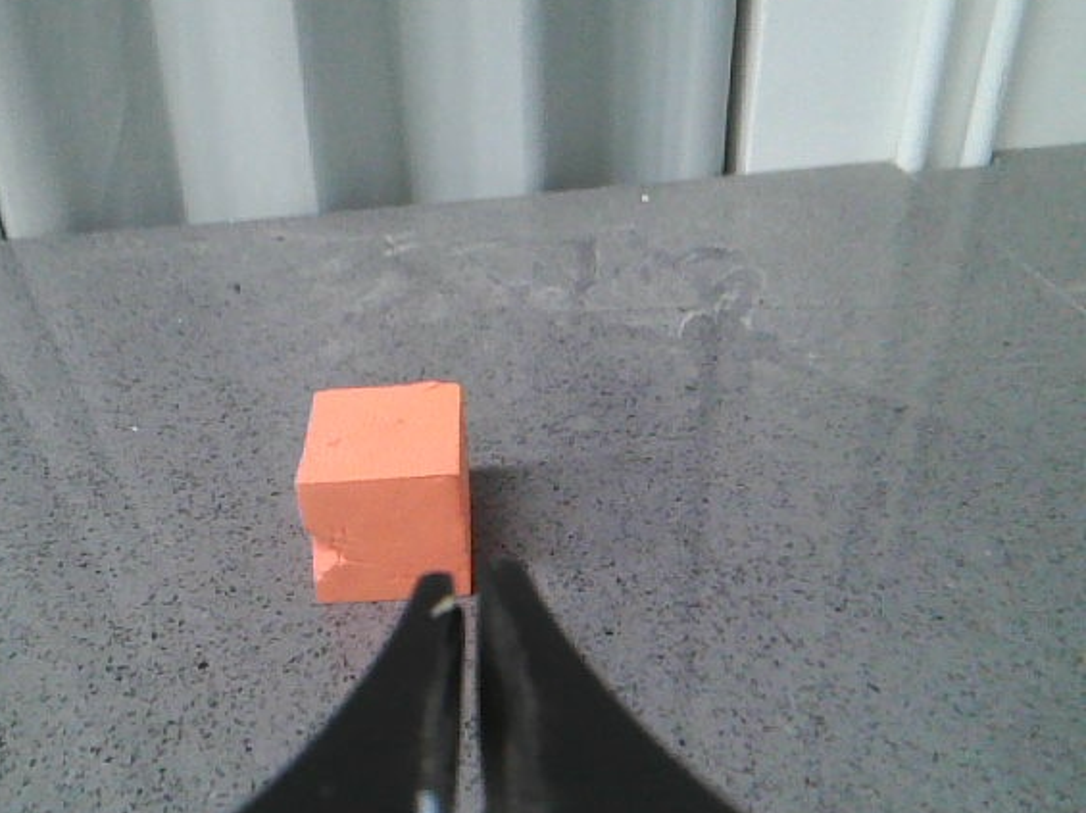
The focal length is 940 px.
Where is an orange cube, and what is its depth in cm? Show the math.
Pixel: (383, 479)
Opposite edges: (376, 386), (391, 599)
Size in the image = √((391 − 376)² + (599 − 386)²) = 214 px
Physical size ≈ 8.3 cm
Distance = focal length × physical size / size in the image = 940 × 8.3 / 214 = 36.5 cm
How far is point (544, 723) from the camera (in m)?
0.078
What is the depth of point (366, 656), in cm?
34.6
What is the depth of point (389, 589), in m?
0.364
